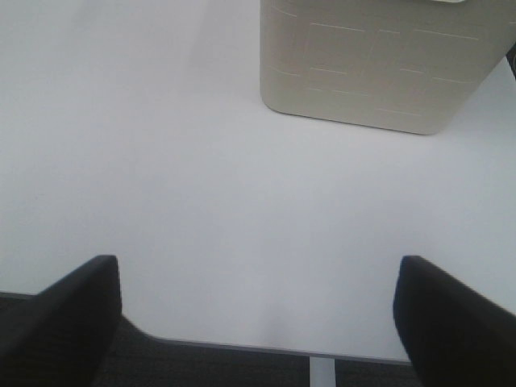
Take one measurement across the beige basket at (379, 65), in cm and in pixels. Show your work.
True size ≈ 20.6 cm
Opposite edges: (260, 67), (494, 67)
Apparent size = 494 - 260 = 234 px
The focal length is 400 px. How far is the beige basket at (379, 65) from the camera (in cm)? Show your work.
Depth = focal length * true size / apparent size = 400 * 20.6 / 234 = 35.2 cm
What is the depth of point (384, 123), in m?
0.444
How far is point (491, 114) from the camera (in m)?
0.495
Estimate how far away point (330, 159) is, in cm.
44.4
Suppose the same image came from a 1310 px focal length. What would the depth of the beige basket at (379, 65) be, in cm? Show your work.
Depth = focal length * true size / apparent size = 1310 * 20.6 / 234 = 115.3 cm
